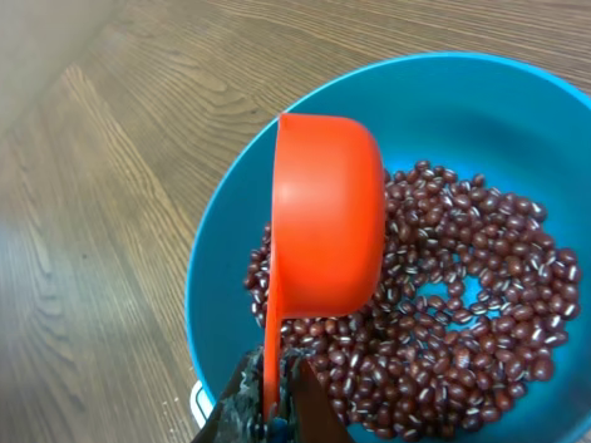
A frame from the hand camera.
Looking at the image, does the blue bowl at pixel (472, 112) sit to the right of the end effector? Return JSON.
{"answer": true}
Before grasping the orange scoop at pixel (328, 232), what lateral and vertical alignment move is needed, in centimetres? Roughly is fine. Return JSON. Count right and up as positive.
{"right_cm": 1, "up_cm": 3}
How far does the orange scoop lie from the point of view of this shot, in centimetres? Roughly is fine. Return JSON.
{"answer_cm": 10}
